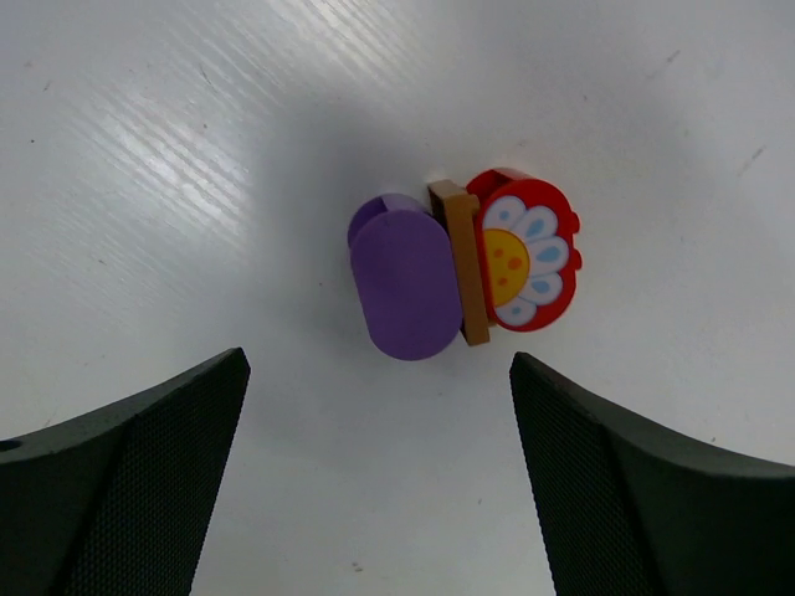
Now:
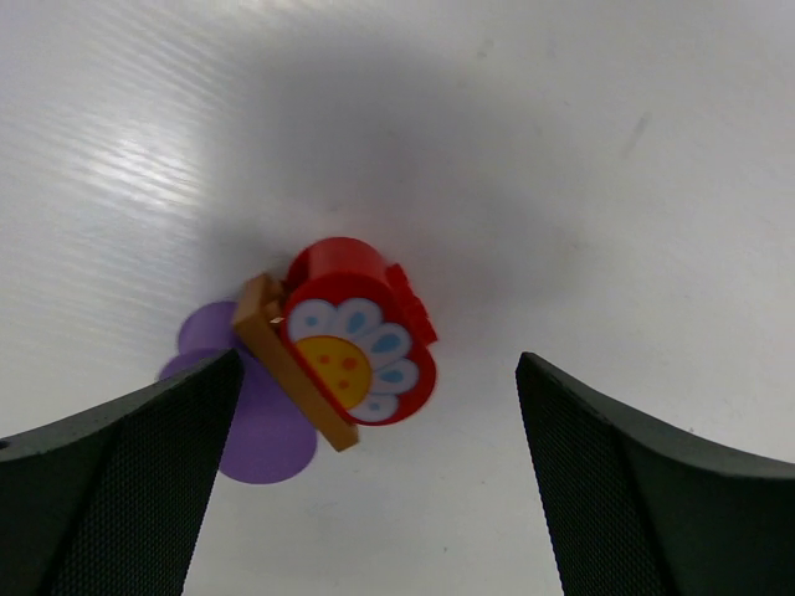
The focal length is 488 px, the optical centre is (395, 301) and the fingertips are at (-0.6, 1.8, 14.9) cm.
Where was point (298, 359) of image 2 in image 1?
[480, 247]
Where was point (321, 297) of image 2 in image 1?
[519, 196]
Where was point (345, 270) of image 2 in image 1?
[544, 180]
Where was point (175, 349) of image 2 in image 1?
[348, 234]
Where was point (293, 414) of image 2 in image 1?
[453, 297]
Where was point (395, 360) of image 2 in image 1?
[549, 272]
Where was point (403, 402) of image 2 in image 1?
[538, 314]
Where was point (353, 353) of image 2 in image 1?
[522, 254]
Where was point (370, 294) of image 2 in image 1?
[555, 208]
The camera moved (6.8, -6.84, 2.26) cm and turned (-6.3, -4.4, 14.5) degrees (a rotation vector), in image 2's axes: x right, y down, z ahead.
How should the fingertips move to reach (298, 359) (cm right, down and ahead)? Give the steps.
In image 1: (480, 247)
Lens distortion: small
Without the rotation = (480, 247) rotated by (6.3, 4.4, -14.5) degrees = (497, 166)
Shift in x = 497 - 298 = 199 px
Pixels from centre = 497 - 395 = 102 px
Depth = (focal length * move right - pixels from centre * move ahead) / shift = (488 * 6.8 - 102 * 2.26) / 199 = (3318.4 - 230.52) / 199 = 3087.88 / 199 = 15.5 cm
Right of the camera = (x - centre x) * depth / focal length = (298 - 395) * 15.5 / 488 = -3.1 cm
Down from the camera = (y - centre y) * depth / focal length = (359 - 301) * 15.5 / 488 = 1.8 cm
From the fingertips = (right, down, depth) - fingertips = (-3.1, 1.8, 15.5) - (-0.6, 1.8, 14.9) = (-2.5, 0.0, 0.6) cm
Is that point where the fingertips would close? maybe
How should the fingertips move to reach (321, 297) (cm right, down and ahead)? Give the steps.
In image 1: (519, 196)
Lens distortion: small
Without the rotation = (519, 196) rotated by (6.3, 4.4, -14.5) degrees = (525, 101)
Shift in x = 525 - 321 = 204 px
Pixels from centre = 525 - 395 = 130 px
Depth = (focal length * move right - pixels from centre * move ahead) / shift = (488 * 6.8 - 130 * 2.26) / 204 = (3318.4 - 293.8) / 204 = 3024.6 / 204 = 14.8 cm
Right of the camera = (x - centre x) * depth / focal length = (321 - 395) * 14.8 / 488 = -2.2 cm
Down from the camera = (y - centre y) * depth / focal length = (297 - 301) * 14.8 / 488 = -0.1 cm
From the fingertips = (right, down, depth) - fingertips = (-2.2, -0.1, 14.8) - (-0.6, 1.8, 14.9) = (-1.6, -1.9, -0.1) cm
Is that point where the fingertips would close? maybe
